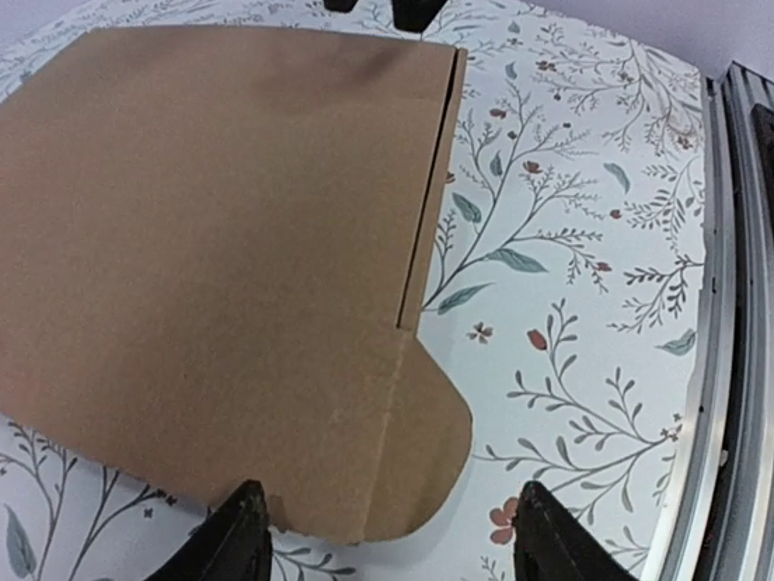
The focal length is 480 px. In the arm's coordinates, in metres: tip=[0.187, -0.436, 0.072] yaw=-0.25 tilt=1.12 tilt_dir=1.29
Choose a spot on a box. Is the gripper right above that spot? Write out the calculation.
Box: at (191, 219)
Where the gripper would land: (390, 516)
Error right in the image ≈ -0.067 m
Error up in the image ≈ 0.087 m
Image right, in the arm's axes = (cos(yaw), sin(yaw)) = (cos(-0.25), sin(-0.25)) = (0.969, -0.247)
Image up, in the arm's axes = (-sin(yaw), cos(yaw)) = (0.247, 0.969)
Move = error right · image right + error up · image up = -0.067 · (0.969, -0.247) + 0.087 · (0.247, 0.969) = (-0.043, 0.101) m
Goal = tip + move = (0.187, -0.436) + (-0.043, 0.101) = (0.144, -0.335) m
Length of the move = √((-0.043)² + 0.101²) = 0.110 m
Lined up (within 0.02 m)? 0.110 ≥ 0.02, so no
